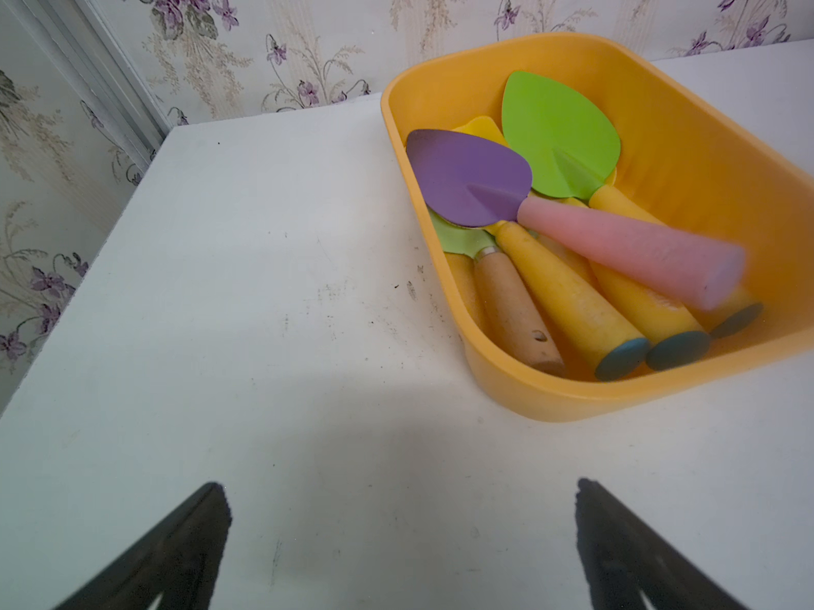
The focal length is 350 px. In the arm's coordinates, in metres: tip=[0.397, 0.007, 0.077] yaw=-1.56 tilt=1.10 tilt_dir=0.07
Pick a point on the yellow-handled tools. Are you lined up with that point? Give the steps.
Yellow-handled tools: pixel (570, 304)
Where the gripper would land, going straight down: (427, 527)
Error right in the image ≈ 0.072 m
Error up in the image ≈ 0.079 m
Image right, in the arm's axes = (cos(yaw), sin(yaw)) = (cos(-1.56), sin(-1.56)) = (0.011, -1.000)
Image up, in the arm's axes = (-sin(yaw), cos(yaw)) = (1.000, 0.011)
Move = error right × image right + error up × image up = 0.072 × (0.011, -1.000) + 0.079 × (1.000, 0.011) = (0.080, -0.071) m
Goal = tip + move = (0.397, 0.007) + (0.080, -0.071) = (0.477, -0.064) m
Length of the move = √(0.080² + (-0.071)²) = 0.107 m
Lined up (within 0.02 m)? 0.107 ≥ 0.02, so no
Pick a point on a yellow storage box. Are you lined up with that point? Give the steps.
Yellow storage box: pixel (775, 240)
Where the gripper would land, going straight down: (427, 527)
Error right in the image ≈ 0.167 m
Error up in the image ≈ 0.100 m
Image right, in the arm's axes = (cos(yaw), sin(yaw)) = (cos(-1.56), sin(-1.56)) = (0.011, -1.000)
Image up, in the arm's axes = (-sin(yaw), cos(yaw)) = (1.000, 0.011)
Move = error right × image right + error up × image up = 0.167 × (0.011, -1.000) + 0.100 × (1.000, 0.011) = (0.102, -0.166) m
Goal = tip + move = (0.397, 0.007) + (0.102, -0.166) = (0.499, -0.159) m
Length of the move = √(0.102² + (-0.166)²) = 0.195 m
Lined up (within 0.02 m)? 0.195 ≥ 0.02, so no
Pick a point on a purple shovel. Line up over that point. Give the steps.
Purple shovel: pixel (469, 175)
Where the gripper would land, going straight down: (427, 527)
Error right in the image ≈ 0.038 m
Error up in the image ≈ 0.193 m
Image right, in the arm's axes = (cos(yaw), sin(yaw)) = (cos(-1.56), sin(-1.56)) = (0.011, -1.000)
Image up, in the arm's axes = (-sin(yaw), cos(yaw)) = (1.000, 0.011)
Move = error right × image right + error up × image up = 0.038 × (0.011, -1.000) + 0.193 × (1.000, 0.011) = (0.193, -0.036) m
Goal = tip + move = (0.397, 0.007) + (0.193, -0.036) = (0.590, -0.029) m
Length of the move = √(0.193² + (-0.036)²) = 0.196 m
Lined up already (within 0.02 m)? 0.196 ≥ 0.02, so no
